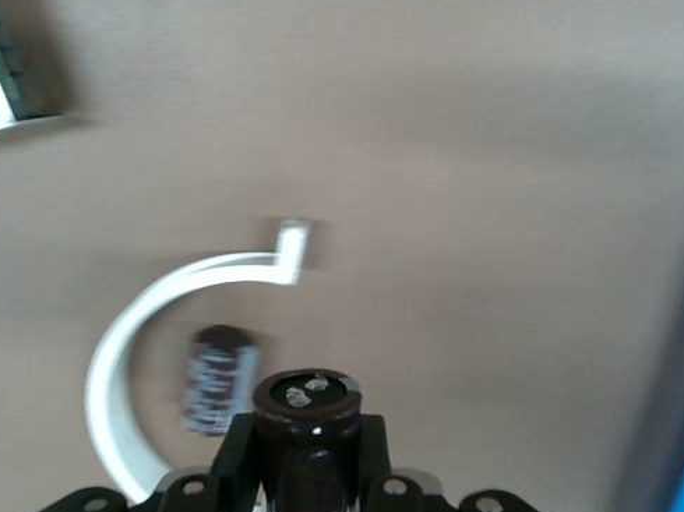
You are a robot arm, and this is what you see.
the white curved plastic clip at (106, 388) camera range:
260 millimeters.
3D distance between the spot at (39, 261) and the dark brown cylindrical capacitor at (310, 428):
194 millimeters.
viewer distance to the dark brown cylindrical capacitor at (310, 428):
134 millimeters.
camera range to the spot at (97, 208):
254 millimeters.
